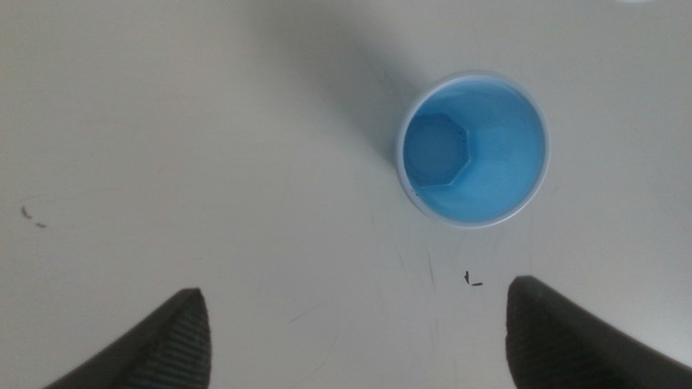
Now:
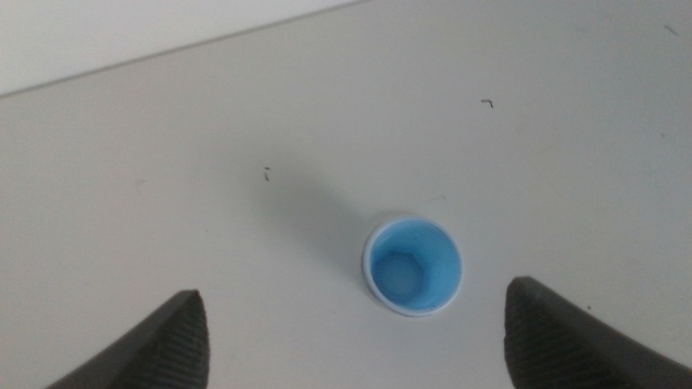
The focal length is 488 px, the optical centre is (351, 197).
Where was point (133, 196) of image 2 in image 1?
out of view
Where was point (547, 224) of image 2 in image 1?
out of view
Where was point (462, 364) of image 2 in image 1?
[647, 65]
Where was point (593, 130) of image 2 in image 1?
out of view
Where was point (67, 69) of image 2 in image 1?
out of view
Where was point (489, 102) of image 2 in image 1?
out of view
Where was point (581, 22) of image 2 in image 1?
out of view
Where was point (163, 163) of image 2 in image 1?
out of view
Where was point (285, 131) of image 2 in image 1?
out of view
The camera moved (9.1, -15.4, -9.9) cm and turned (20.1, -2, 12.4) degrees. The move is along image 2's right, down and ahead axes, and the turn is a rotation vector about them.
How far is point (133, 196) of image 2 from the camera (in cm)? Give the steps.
Same point in image 1: out of view, so can't triangulate
Depth by eye ≈ 45.0 cm
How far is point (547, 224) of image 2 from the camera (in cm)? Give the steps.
Same point in image 1: out of view, so can't triangulate
Depth by eye ≈ 45.2 cm
